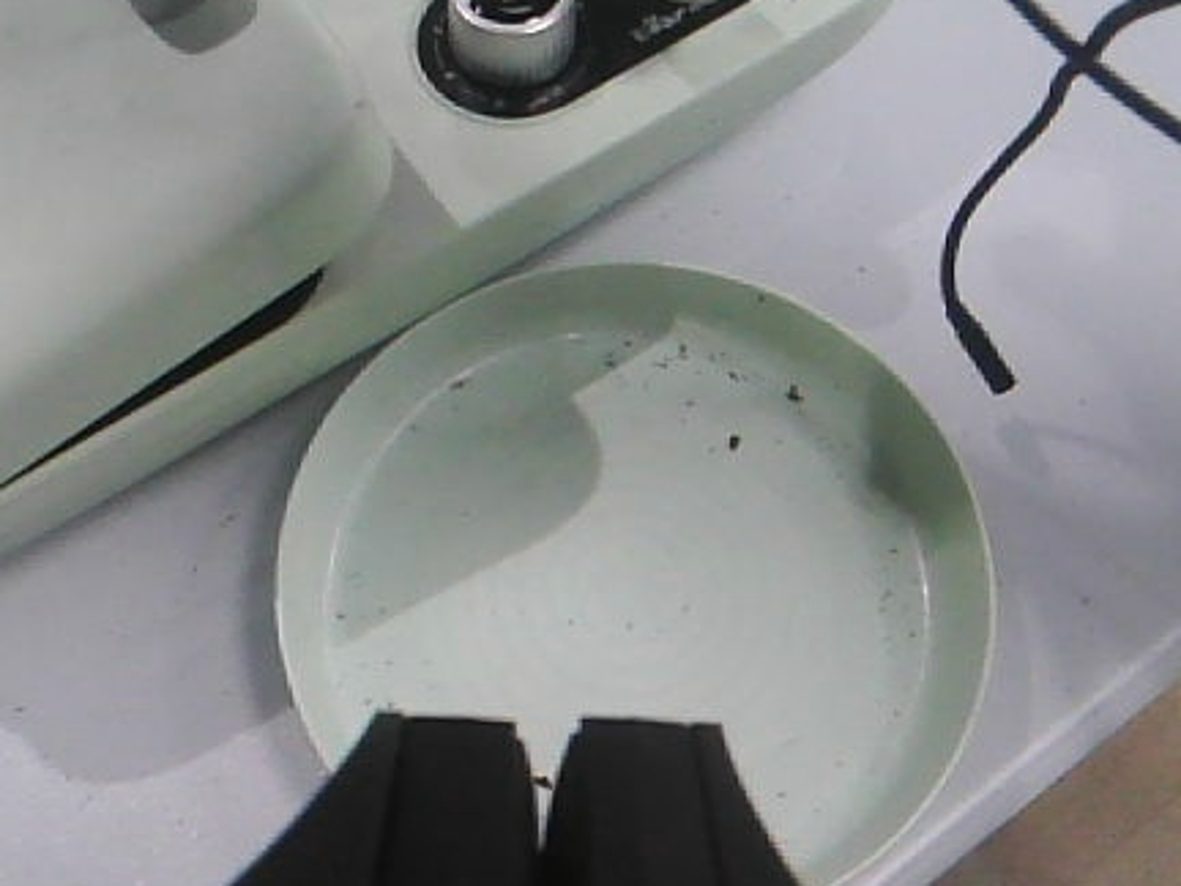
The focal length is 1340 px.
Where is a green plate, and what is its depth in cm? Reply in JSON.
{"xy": [616, 490], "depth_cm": 37.0}
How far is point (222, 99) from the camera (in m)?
0.285
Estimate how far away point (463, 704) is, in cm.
34.8
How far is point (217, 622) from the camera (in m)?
0.360
